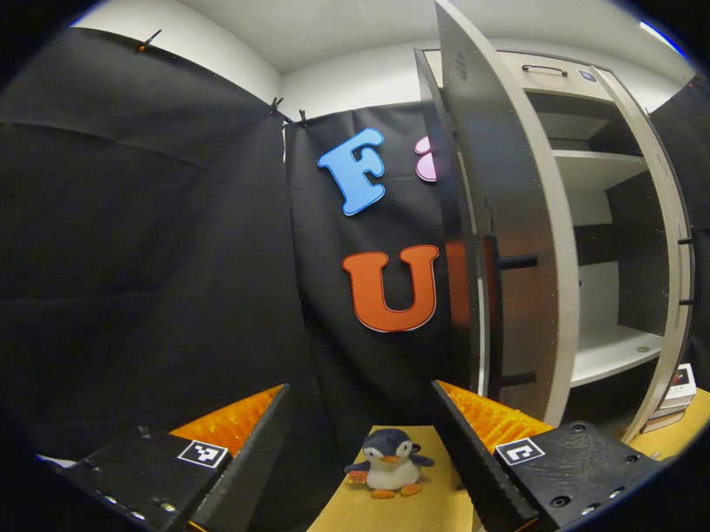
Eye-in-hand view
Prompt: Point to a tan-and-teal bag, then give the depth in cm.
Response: This photo doesn't show any tan-and-teal bag.

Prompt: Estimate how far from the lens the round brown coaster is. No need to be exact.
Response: I'd need a view that shows the round brown coaster, and this one doesn't.

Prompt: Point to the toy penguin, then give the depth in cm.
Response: (387, 474), 47 centimetres

